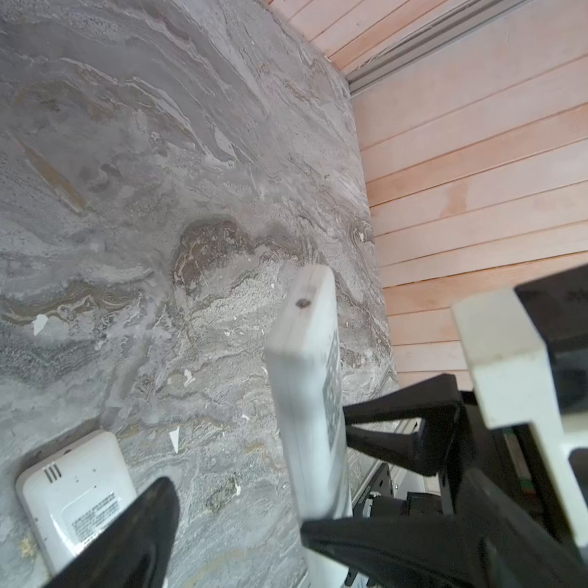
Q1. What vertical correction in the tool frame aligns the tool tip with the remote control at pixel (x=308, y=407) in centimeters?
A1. up 1.0 cm

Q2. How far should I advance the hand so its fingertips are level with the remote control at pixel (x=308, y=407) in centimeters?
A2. 2.2 cm

